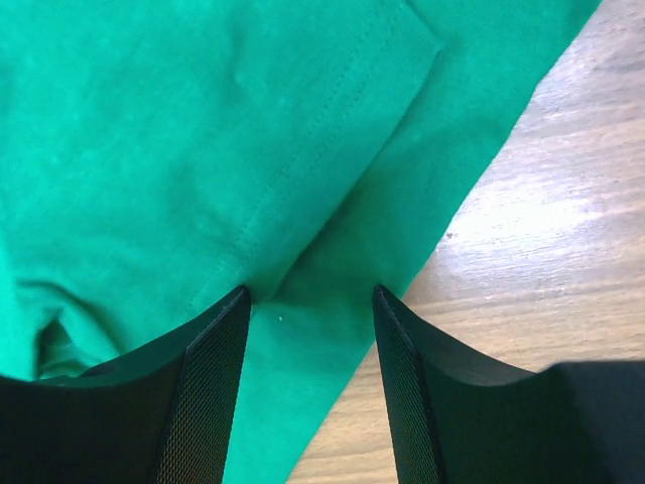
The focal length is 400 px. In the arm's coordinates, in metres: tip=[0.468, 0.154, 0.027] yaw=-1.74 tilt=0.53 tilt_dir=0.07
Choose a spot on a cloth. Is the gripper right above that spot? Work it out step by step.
Cloth: at (198, 148)
Going straight down, the gripper lands at: (310, 291)
Offset right in the picture ≈ -0.038 m
Offset up in the picture ≈ 0.054 m
Picture right, in the arm's axes = (cos(yaw), sin(yaw)) = (cos(-1.74), sin(-1.74)) = (-0.168, -0.986)
Picture up, in the arm's axes = (-sin(yaw), cos(yaw)) = (0.986, -0.168)
Move = offset right × picture right + offset up × picture up = -0.038 × (-0.168, -0.986) + 0.054 × (0.986, -0.168) = (0.060, 0.028) m
New position = tip + move = (0.468, 0.154) + (0.060, 0.028) = (0.528, 0.182) m
Distance to move = √(0.060² + 0.028²) = 0.066 m
Lined up (within 0.02 m)? 0.066 ≥ 0.02, so no
